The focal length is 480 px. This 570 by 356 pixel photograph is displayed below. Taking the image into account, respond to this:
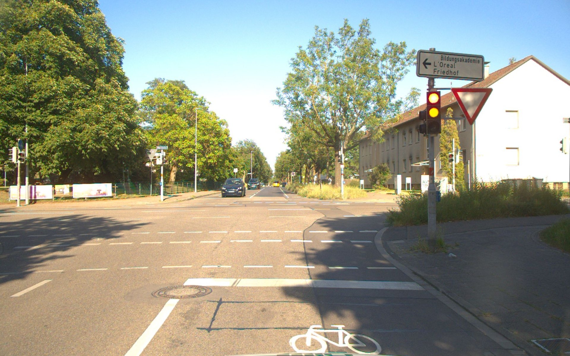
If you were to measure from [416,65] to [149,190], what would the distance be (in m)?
34.4

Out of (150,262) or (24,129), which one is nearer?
(150,262)

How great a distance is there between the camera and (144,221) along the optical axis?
16887 mm

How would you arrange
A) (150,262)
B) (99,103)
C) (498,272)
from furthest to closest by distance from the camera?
1. (99,103)
2. (150,262)
3. (498,272)

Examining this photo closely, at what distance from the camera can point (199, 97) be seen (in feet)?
184

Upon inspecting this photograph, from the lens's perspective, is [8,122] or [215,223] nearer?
[215,223]

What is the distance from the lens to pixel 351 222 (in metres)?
15.4

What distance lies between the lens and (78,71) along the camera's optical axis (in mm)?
32189

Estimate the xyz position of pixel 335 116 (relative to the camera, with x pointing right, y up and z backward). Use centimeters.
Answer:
(374, 455, -3901)

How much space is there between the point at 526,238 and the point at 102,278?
825 cm

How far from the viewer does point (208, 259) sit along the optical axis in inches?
346

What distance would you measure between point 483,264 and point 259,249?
4291mm

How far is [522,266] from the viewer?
763 cm

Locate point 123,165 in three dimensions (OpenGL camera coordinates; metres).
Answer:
(-11.59, 0.64, -33.49)

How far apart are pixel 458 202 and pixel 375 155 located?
5056 cm

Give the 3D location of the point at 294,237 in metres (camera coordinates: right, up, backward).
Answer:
(0.10, -1.46, -11.79)

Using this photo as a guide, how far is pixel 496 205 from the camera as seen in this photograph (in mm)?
14299

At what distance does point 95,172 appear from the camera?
102ft

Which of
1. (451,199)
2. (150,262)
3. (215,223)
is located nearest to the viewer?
(150,262)

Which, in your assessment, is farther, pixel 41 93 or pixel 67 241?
pixel 41 93

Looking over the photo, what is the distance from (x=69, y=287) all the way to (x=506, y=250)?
24.7ft

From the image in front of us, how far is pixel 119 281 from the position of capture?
7.06m

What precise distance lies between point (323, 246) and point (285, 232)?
265 centimetres
